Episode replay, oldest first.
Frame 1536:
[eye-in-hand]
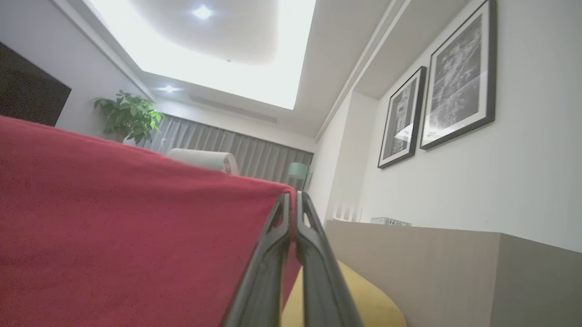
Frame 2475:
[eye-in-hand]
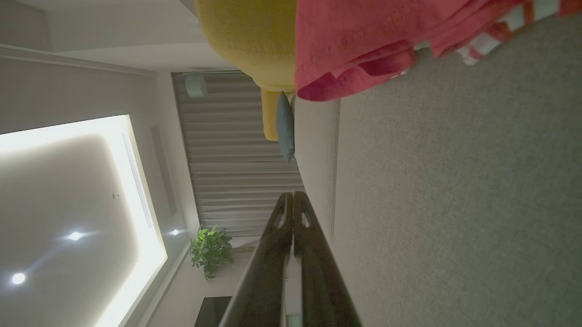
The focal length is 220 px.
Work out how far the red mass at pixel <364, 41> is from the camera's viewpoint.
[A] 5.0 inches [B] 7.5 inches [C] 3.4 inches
[A] 5.0 inches
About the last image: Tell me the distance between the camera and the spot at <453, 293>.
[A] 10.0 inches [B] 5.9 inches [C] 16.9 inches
[B] 5.9 inches
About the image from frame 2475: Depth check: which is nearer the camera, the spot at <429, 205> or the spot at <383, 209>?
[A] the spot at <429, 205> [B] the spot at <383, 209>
[A] the spot at <429, 205>
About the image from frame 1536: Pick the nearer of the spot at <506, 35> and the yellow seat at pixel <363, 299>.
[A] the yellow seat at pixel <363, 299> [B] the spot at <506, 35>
[A] the yellow seat at pixel <363, 299>
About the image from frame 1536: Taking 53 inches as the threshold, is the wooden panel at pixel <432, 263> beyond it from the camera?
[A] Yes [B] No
[B] No
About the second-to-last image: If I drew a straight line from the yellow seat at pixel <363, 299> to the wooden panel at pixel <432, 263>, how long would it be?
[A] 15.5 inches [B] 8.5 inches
[B] 8.5 inches
